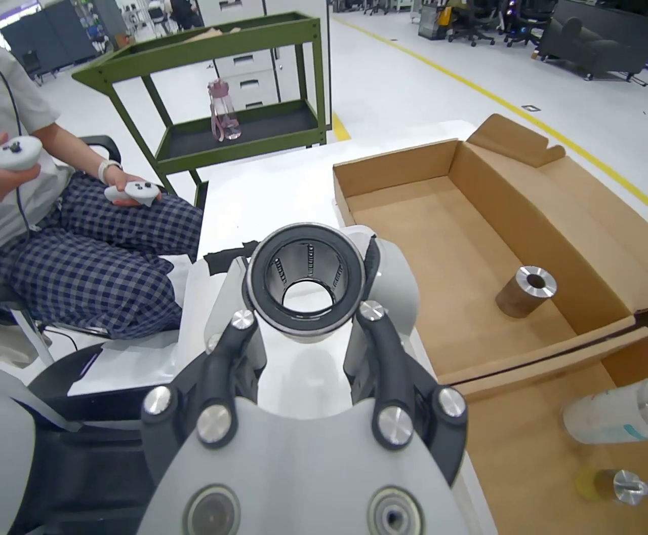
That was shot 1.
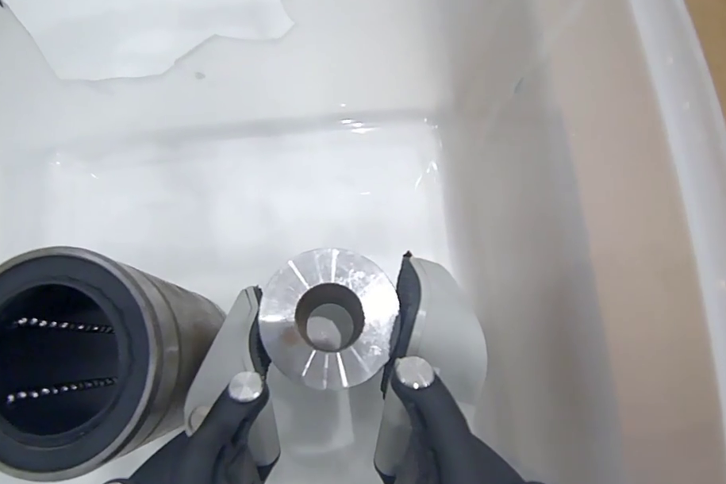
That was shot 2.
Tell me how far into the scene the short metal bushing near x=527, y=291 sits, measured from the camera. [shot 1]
around 22.7 cm

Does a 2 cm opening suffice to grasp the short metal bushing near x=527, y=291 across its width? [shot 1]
no

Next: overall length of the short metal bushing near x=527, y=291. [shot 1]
around 6.2 cm

